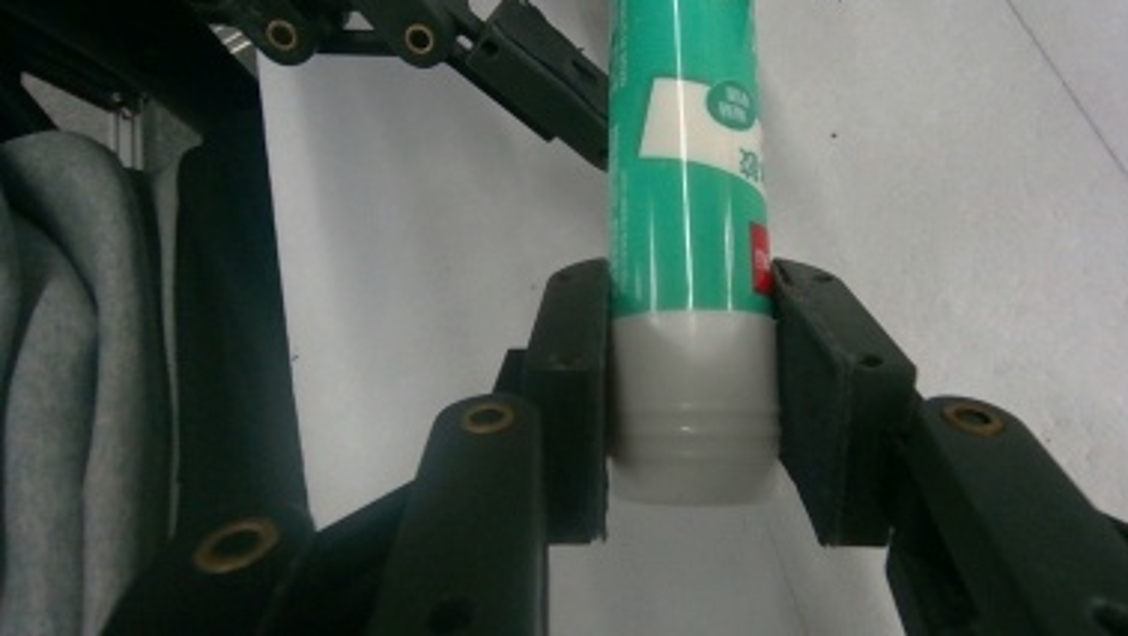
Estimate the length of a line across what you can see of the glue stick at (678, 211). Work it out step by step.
Real size ~ 1.9 cm
Edges: (613, 212), (765, 211)
Size in pixels = sqrt((765 - 613)**2 + (212 - 211)**2) = 152 px
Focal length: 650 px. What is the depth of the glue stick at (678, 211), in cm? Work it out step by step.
Distance = focal length * real size / size in pixels = 650 * 1.9 / 152 = 8.1 cm
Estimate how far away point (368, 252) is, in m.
0.18
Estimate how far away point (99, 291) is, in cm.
27.5
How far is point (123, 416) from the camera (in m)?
0.25
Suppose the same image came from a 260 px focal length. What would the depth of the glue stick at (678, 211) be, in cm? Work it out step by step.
Distance = focal length * real size / size in pixels = 260 * 1.9 / 152 = 3.2 cm
